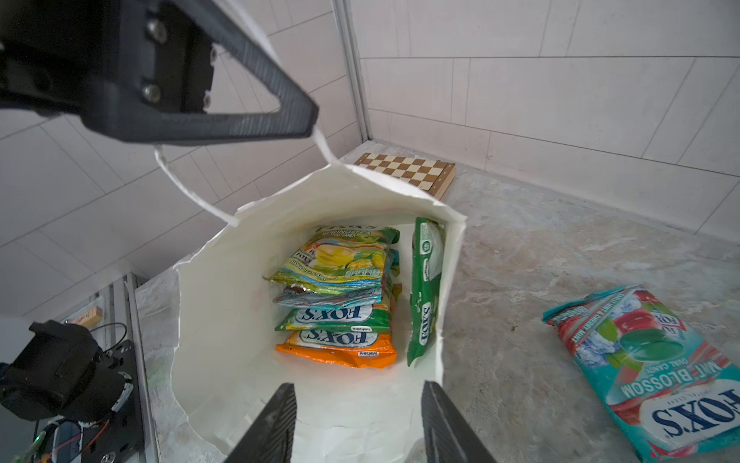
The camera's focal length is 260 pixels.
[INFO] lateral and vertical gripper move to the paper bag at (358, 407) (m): 0.004 to the right, 0.142 down
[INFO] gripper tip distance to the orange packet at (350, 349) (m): 0.205
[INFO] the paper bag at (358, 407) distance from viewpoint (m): 0.240
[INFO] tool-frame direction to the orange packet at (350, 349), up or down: down
